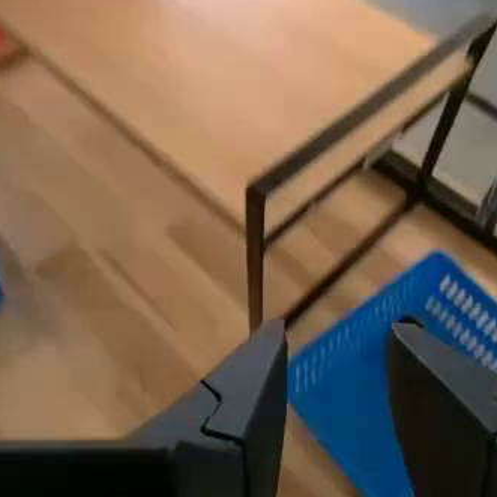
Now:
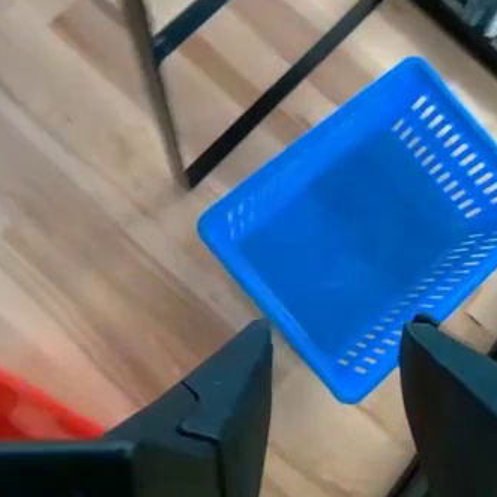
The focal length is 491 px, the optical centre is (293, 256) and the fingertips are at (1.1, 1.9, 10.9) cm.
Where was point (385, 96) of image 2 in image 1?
[416, 278]
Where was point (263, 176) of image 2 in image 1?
[322, 340]
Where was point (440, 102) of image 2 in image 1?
[461, 282]
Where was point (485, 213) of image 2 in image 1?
out of view
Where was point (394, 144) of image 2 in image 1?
[427, 317]
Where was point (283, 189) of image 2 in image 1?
[338, 352]
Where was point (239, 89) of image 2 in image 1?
[301, 277]
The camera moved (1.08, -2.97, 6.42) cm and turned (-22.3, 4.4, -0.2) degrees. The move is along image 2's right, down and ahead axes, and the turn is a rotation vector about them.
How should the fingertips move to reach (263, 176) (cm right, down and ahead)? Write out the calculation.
Match in image 1: (322, 340)
Lens distortion: small
Corrected for the turn = (322, 340) rotated by (22.3, -4.4, 0.2) degrees = (284, 146)
Shift in y = 146 − 176 = -30 px
Pixels from centre = 146 − 256 = -110 px
Depth = (focal length × move down − pixels from centre × move ahead) ÷ shift = (491 × (-2.97) − (-110) × 6.42) ÷ (-30) = (-1458.27 − (-706.2)) ÷ (-30) = -752.07 ÷ (-30) = 25.1 cm
Right of the camera = (x − centre x) × depth ÷ focal length = (263 − 293) × 25.1 ÷ 491 = -1.5 cm
Down from the camera = (y − centre y) × depth ÷ focal length = (176 − 256) × 25.1 ÷ 491 = -4.1 cm
From the fingertips = (right, down, depth) − fingertips = (-1.5, -4.1, 25.1) − (1.1, 1.9, 10.9) = (-2.6, -6.0, 14.2) cm
Between the fingers? no
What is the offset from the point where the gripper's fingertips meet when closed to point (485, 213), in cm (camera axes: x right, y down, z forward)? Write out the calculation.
Match in image 1: out of view, so can't triangulate
Estimated depth ≈ 29.4 cm
Right of the camera = (x − centre x) × depth ÷ focal length = (485 − 293) × 29.4 ÷ 491 = 11.5 cm
Down from the camera = (y − centre y) × depth ÷ focal length = (213 − 256) × 29.4 ÷ 491 = -2.6 cm
From the fingertips = (right, down, depth) − fingertips = (11.5, -2.6, 29.4) − (1.1, 1.9, 10.9) = (10.4, -4.5, 18.5) cm
Between the fingers? no
